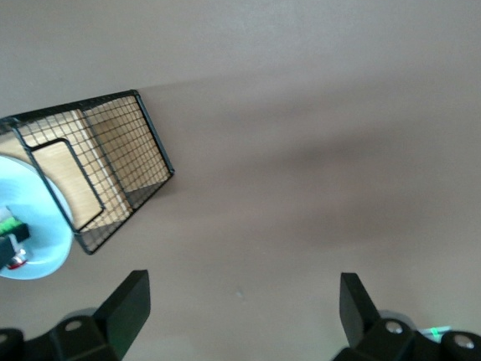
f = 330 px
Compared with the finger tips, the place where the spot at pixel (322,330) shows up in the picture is lower.
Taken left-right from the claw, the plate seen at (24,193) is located 30.9 cm to the left.
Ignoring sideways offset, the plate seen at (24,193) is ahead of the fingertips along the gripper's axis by 26.3 cm.
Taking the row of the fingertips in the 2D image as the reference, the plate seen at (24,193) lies above it.
